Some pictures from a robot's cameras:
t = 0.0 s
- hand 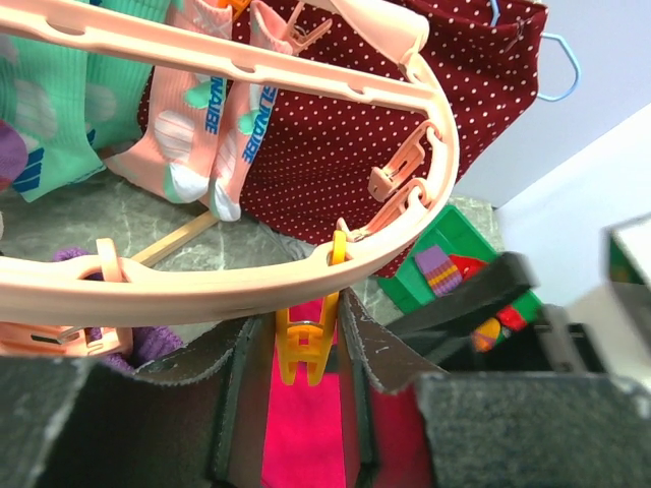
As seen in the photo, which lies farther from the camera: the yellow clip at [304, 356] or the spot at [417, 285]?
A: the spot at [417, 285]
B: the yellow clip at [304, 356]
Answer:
A
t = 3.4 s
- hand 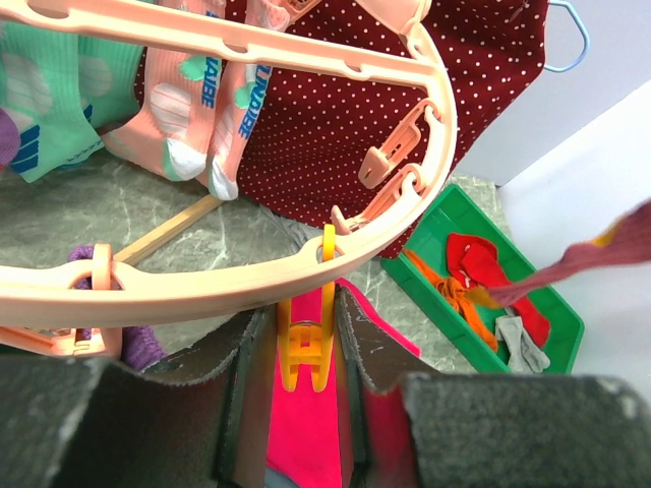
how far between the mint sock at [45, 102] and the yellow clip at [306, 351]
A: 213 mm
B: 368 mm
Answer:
B
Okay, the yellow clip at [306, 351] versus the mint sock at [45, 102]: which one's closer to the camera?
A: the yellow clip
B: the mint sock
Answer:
A
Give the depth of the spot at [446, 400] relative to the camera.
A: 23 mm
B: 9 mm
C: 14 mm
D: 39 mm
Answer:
D
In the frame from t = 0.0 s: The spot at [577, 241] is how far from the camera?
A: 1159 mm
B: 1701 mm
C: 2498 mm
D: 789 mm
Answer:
D
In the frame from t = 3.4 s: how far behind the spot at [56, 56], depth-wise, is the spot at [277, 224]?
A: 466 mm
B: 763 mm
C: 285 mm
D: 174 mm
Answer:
C
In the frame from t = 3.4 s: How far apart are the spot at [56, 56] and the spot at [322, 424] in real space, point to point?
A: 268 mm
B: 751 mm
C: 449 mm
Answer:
C
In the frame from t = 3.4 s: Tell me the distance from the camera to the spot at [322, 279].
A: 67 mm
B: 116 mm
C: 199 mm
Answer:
B
